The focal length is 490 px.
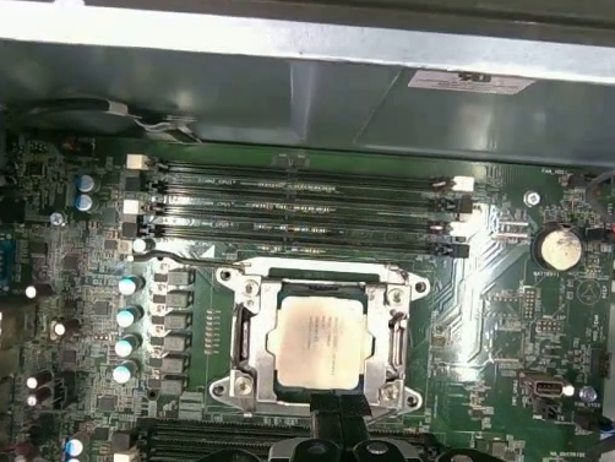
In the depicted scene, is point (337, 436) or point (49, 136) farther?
point (49, 136)

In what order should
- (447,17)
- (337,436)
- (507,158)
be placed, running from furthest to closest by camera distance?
1. (507,158)
2. (337,436)
3. (447,17)

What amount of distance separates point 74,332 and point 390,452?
177 mm

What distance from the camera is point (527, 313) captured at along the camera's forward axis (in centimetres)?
23.9

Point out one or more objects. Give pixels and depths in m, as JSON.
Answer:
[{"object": "metal-framed socket", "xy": [393, 298], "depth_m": 0.232}, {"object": "cpu", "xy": [321, 340], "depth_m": 0.229}, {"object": "loose socket lever", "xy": [181, 259], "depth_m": 0.235}]

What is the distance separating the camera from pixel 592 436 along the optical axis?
0.240m

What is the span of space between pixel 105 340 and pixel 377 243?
140mm

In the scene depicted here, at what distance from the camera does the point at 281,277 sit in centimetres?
23.2

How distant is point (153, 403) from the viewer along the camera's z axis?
0.236 meters

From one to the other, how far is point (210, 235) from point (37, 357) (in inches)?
4.06

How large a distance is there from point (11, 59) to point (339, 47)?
11.0 cm

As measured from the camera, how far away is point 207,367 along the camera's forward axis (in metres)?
0.236

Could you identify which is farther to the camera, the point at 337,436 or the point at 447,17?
the point at 337,436

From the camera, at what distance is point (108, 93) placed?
0.176 meters

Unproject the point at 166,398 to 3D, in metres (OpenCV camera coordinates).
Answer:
(-0.069, 0.082, 0.236)

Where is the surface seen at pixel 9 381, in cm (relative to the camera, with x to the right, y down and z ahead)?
(-14.2, 7.2, 22.9)

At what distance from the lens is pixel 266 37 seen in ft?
0.282

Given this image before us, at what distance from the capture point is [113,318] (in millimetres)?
235
